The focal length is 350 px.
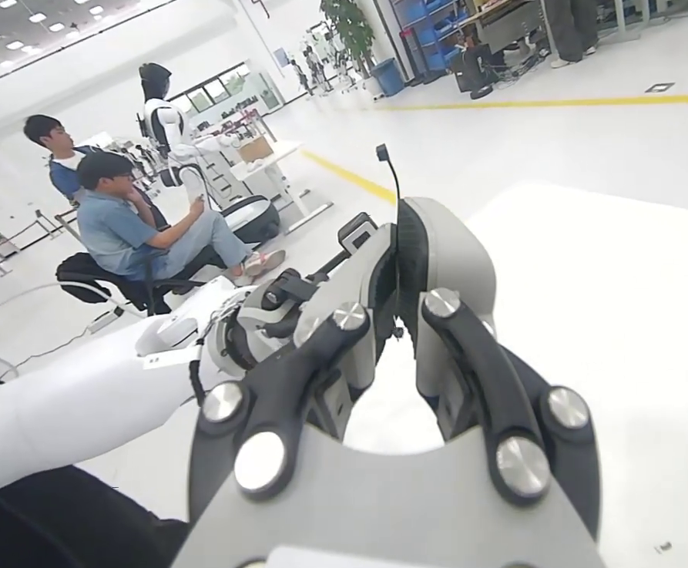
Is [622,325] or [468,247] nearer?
[468,247]

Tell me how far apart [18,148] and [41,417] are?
23.468 feet

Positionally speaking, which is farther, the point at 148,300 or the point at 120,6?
the point at 120,6

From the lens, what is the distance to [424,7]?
3866 millimetres

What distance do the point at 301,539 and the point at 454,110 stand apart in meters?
3.846

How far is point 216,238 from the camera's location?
8.033ft

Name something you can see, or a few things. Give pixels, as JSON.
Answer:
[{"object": "zip tie", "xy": [394, 179]}]

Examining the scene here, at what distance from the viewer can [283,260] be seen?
8.446 feet

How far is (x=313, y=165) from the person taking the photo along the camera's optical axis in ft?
13.437

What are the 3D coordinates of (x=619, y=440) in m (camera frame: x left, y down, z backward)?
(-0.257, 0.143, -0.315)

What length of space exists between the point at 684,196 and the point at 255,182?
10.008 feet

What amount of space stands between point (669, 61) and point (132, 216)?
365.7 centimetres

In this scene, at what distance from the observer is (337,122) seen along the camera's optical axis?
200.64 inches

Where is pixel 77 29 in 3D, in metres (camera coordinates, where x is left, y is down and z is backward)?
(3.949, -3.834, -5.156)

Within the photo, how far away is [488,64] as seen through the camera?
3096 millimetres

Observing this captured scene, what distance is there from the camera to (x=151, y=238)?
85.55 inches

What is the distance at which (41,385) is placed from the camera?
355mm

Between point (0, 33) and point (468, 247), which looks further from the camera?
point (0, 33)
